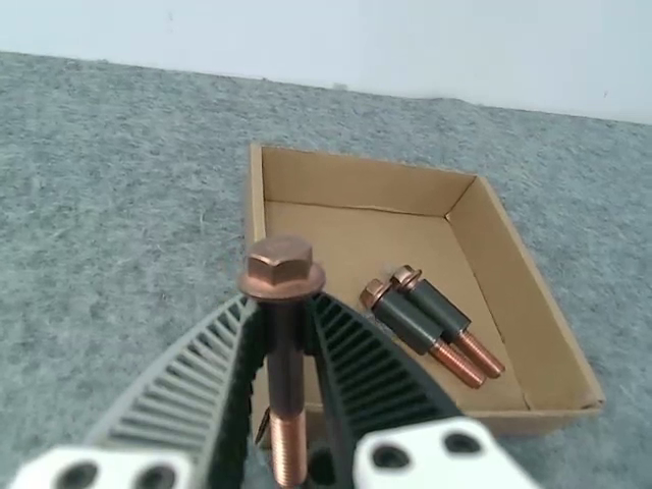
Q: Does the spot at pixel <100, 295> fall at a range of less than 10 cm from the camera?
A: no
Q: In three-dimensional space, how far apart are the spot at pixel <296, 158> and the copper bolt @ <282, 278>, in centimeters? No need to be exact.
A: 16 cm
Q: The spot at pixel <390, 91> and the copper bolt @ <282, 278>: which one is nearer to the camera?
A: the copper bolt @ <282, 278>
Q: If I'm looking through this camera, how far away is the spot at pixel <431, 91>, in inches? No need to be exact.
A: 17 in
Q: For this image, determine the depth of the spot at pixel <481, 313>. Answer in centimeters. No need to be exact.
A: 25 cm
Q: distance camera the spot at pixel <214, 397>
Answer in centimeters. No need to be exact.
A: 9 cm
